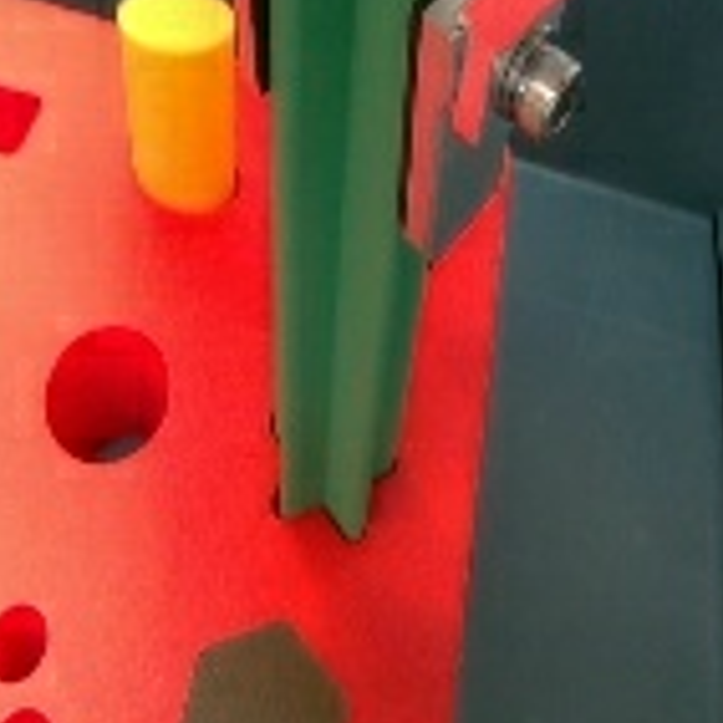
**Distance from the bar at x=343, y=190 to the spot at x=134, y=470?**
106 millimetres

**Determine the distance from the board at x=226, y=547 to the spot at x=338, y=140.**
106 millimetres

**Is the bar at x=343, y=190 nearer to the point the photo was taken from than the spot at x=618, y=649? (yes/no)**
Yes

